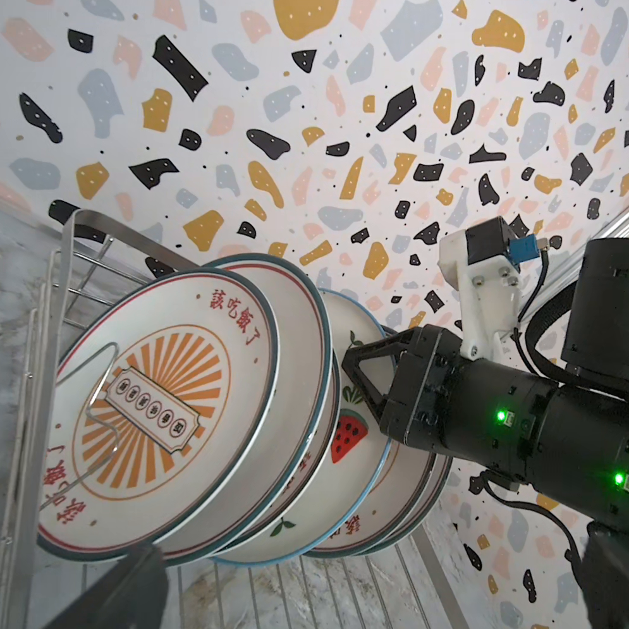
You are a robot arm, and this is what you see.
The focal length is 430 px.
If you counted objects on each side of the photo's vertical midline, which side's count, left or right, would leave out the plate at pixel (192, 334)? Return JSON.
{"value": "right"}
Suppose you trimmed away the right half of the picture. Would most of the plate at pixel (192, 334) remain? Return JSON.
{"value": "yes"}
